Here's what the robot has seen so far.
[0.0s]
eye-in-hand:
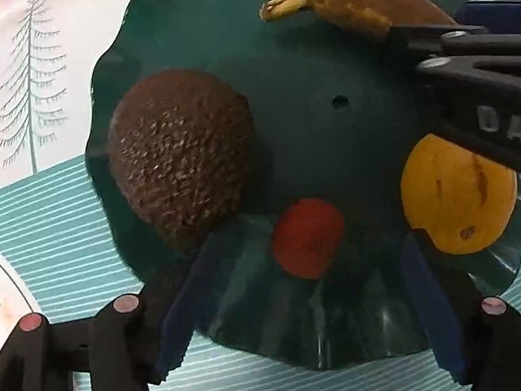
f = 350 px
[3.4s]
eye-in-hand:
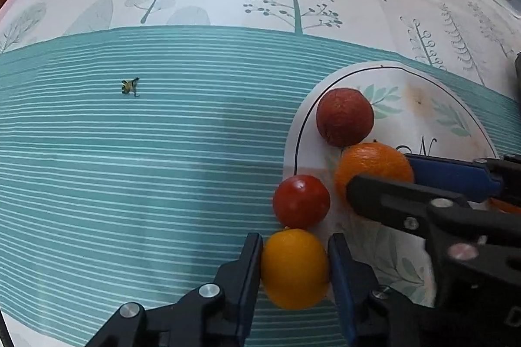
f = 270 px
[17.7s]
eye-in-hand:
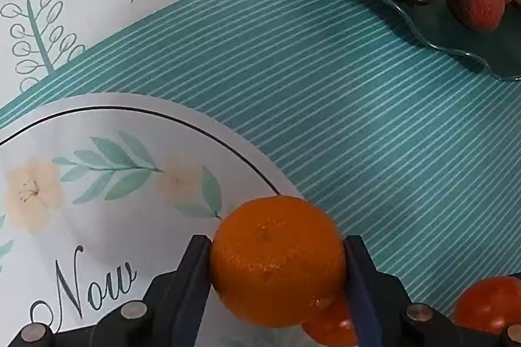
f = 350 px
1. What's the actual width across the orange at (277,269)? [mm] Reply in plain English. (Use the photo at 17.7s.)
In reality, the orange at (277,269) is 42 millimeters wide.
